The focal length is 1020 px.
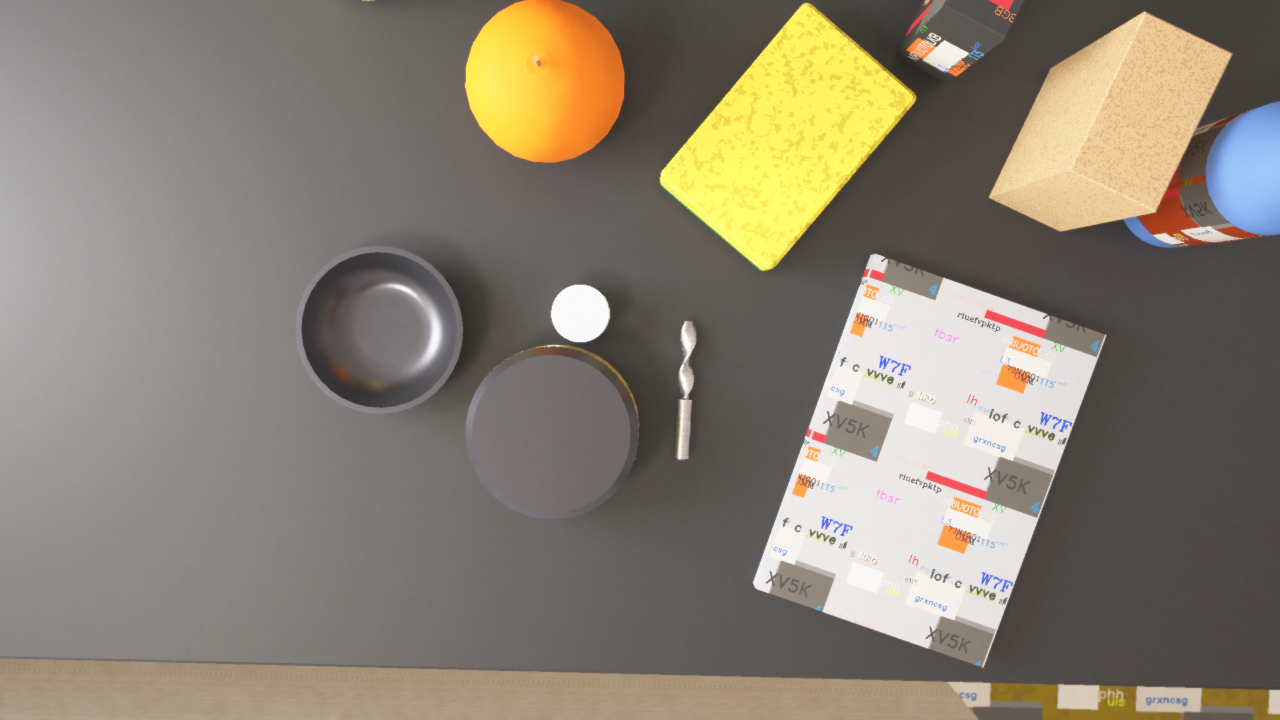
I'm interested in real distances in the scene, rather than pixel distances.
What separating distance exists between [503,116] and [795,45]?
0.146 meters

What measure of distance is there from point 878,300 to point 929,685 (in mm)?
847

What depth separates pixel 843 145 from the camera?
495 millimetres

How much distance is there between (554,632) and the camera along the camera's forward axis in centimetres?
53.5

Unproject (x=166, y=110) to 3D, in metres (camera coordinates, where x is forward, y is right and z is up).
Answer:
(0.524, -0.243, 0.128)

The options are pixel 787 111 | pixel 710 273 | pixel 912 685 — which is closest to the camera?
pixel 787 111

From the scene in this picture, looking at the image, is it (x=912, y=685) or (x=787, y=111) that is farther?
(x=912, y=685)

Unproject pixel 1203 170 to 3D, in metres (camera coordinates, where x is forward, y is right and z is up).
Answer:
(0.443, 0.245, 0.082)

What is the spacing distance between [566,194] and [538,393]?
10.6 cm

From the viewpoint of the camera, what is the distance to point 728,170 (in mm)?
495

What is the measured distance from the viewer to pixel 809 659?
1.755 ft

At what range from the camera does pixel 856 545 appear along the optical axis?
0.521 metres

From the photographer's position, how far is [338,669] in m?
1.222

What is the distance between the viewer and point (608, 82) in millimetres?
467

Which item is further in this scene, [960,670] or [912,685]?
[912,685]

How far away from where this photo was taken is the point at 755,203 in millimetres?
496

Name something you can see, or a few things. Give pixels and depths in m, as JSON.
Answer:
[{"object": "bowl", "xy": [379, 329], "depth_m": 0.524}, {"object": "box", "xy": [1111, 126], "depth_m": 0.424}]

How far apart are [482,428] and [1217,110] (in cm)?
40.6
